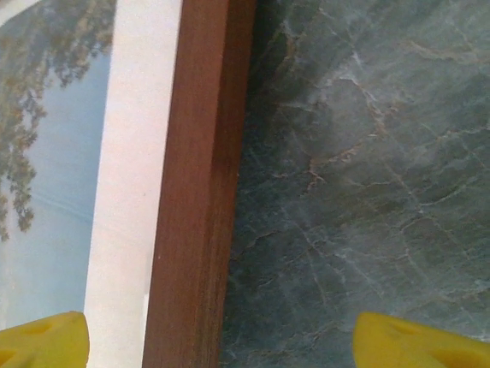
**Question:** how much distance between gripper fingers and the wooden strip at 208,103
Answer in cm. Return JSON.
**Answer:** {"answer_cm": 7.6}

